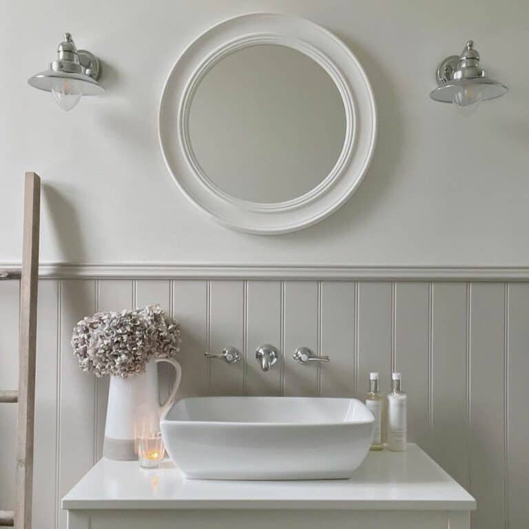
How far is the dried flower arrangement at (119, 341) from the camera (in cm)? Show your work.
Endpoints: (72, 348), (180, 334)
True span ≈ 26.1 cm
Span in the image = sqrt((180 - 72)^2 + (348 - 334)^2) = 109 px
Focal length ≈ 640 px
Distance = focal length * true span / span in the image = 640 * 26.1 / 109 = 153.2 cm
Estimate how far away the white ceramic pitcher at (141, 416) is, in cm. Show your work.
Endpoints: (146, 365), (136, 460)
True span ≈ 23.1 cm
Span in the image = sqrt((146 - 136)^2 + (460 - 365)^2) = 96 px
Distance = focal length * true span / span in the image = 640 * 23.1 / 96 = 154.0 cm
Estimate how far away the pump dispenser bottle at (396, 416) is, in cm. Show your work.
Endpoints: (397, 372), (396, 451)
True span ≈ 19.3 cm
Span in the image = sqrt((397 - 396)^2 + (451 - 372)^2) = 79 px
Distance = focal length * true span / span in the image = 640 * 19.3 / 79 = 156.4 cm
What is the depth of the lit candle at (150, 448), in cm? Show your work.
Endpoints: (150, 433), (150, 468)
True span ≈ 8.0 cm
Span in the image = 468 - 433 = 35 px
Distance = focal length * true span / span in the image = 640 * 8.0 / 35 = 146.3 cm
